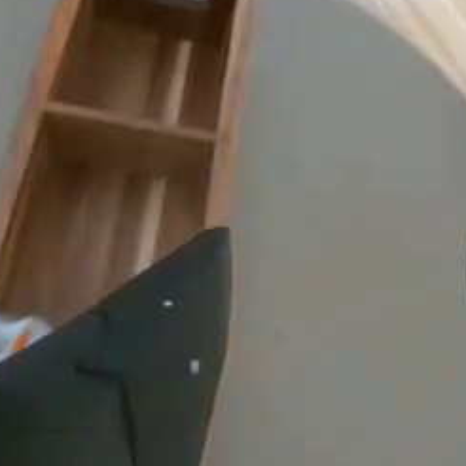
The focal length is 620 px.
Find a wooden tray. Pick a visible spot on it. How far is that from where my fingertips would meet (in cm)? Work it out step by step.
Where the fingertips would meet: at (359, 254), depth ≈ 10.9 cm
Wooden tray: at (118, 175), depth ≈ 25.7 cm
Ahead = object depth − fingertip depth = 25.7 − 10.9 = 14.8 cm
Right of the fingertips ≈ -8.6 cm
Down from the fingertips ≈ -0.8 cm
Total distance = √(ahead² + right² + down²) = √(14.8² + (-8.6)² + (-0.8)²) = 17.1 cm
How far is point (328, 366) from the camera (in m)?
0.254
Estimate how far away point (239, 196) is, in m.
0.280
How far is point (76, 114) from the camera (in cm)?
22.2
